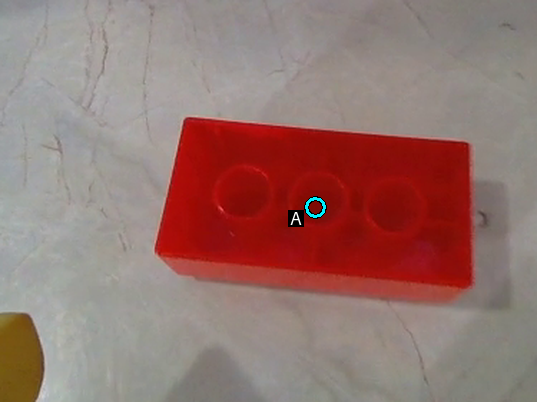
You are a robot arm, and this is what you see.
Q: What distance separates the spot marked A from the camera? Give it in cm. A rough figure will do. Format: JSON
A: {"value_cm": 12}
